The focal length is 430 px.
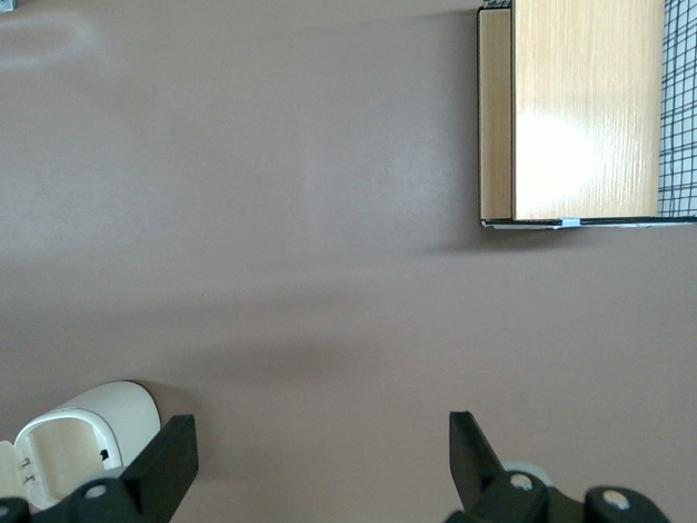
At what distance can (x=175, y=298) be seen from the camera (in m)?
0.655

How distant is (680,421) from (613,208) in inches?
15.82

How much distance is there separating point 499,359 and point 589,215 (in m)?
0.265

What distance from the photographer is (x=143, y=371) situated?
666mm

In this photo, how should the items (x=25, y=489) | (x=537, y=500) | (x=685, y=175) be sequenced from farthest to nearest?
(x=25, y=489), (x=685, y=175), (x=537, y=500)

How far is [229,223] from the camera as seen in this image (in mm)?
641

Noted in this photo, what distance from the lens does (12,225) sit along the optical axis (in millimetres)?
656

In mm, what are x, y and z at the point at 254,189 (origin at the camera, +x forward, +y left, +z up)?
(636, 140, 106)

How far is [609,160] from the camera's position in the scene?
1.530ft

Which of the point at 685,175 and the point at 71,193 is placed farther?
the point at 71,193

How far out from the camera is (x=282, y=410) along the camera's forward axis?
0.662m

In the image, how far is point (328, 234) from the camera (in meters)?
0.636

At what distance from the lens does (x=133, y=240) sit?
65.0cm

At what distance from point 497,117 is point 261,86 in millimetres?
340

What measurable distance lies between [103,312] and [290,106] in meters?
0.424

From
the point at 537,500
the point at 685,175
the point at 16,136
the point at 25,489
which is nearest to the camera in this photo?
the point at 537,500

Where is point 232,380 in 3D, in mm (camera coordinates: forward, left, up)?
(661, 178, -183)

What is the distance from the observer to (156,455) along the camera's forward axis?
0.369 ft

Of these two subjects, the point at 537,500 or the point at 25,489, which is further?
the point at 25,489

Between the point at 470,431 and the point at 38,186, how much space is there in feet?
2.456

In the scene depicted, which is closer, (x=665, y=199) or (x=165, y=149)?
(x=665, y=199)

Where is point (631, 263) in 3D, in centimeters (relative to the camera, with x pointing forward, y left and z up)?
(62.1, -41.8, -0.3)

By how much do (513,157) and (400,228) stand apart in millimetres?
203
